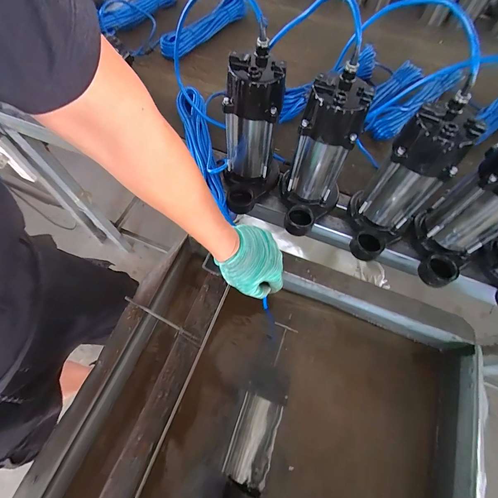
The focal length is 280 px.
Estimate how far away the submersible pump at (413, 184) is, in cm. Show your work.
Endpoints: (475, 118), (353, 254)
True span ≈ 29.9 cm
Apparent span = sqrt((475 - 353)^2 + (254 - 118)^2) = 183 px
Distance = focal length * true span / apparent span = 280 * 29.9 / 183 = 45.7 cm
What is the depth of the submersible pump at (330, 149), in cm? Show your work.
Endpoints: (351, 63), (292, 235)
True span ≈ 30.9 cm
Apparent span = sqrt((351 - 292)^2 + (235 - 63)^2) = 182 px
Distance = focal length * true span / apparent span = 280 * 30.9 / 182 = 47.5 cm
